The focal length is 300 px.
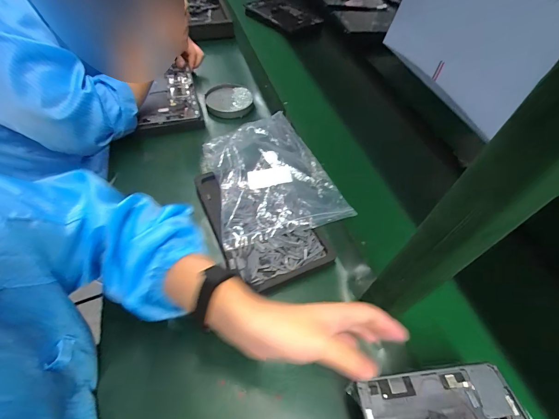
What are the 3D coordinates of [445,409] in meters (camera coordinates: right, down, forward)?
(0.173, 0.208, 0.308)

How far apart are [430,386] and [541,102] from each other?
29.6 cm

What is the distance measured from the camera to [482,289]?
1.826 feet

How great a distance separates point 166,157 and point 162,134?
2.20 inches

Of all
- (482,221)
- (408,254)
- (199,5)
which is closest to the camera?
(482,221)

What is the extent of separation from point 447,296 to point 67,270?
479 mm

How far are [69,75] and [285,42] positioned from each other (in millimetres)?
668

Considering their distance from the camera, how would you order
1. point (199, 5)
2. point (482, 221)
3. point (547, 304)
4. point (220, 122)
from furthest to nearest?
point (199, 5)
point (220, 122)
point (547, 304)
point (482, 221)

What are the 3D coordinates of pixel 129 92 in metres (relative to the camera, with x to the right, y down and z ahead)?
(-0.276, -0.215, 0.546)

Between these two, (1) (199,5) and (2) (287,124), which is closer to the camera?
(2) (287,124)

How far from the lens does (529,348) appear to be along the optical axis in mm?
509

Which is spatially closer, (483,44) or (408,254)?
(408,254)

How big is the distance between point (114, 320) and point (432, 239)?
0.388 metres

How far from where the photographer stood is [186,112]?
0.636 meters

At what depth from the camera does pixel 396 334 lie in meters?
0.288

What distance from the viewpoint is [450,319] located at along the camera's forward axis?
427 mm

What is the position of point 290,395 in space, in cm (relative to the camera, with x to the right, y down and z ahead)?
(1.3, 22.8, 36.3)

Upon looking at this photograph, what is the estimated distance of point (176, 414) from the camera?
35.0 cm

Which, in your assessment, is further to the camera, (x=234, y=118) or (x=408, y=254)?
(x=234, y=118)

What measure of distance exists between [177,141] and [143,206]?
0.945 feet

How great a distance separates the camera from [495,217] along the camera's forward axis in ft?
0.697

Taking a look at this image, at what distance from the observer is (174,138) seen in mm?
609

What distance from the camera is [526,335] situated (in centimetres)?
51.6
